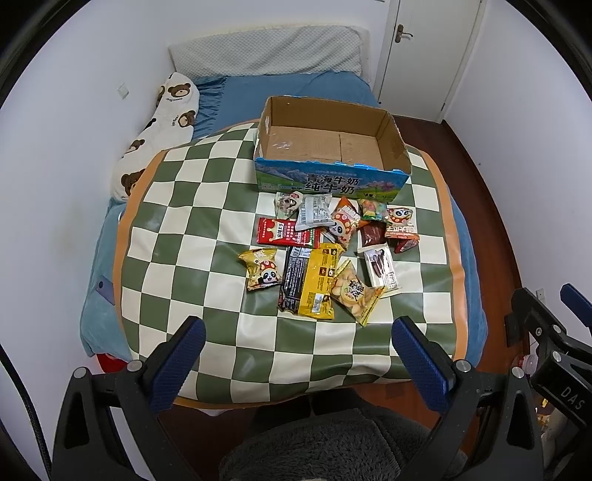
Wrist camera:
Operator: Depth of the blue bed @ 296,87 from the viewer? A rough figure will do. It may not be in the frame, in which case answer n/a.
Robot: 1254 mm.
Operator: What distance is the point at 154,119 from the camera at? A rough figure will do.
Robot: 1020 mm.
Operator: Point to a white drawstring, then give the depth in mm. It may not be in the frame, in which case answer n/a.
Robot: n/a
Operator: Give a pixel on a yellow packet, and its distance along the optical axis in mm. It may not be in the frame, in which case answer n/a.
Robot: 319,281, 429 mm
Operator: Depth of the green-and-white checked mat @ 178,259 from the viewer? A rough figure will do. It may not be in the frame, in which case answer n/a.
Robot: 440 mm.
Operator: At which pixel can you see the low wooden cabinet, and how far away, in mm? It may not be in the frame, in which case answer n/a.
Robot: n/a
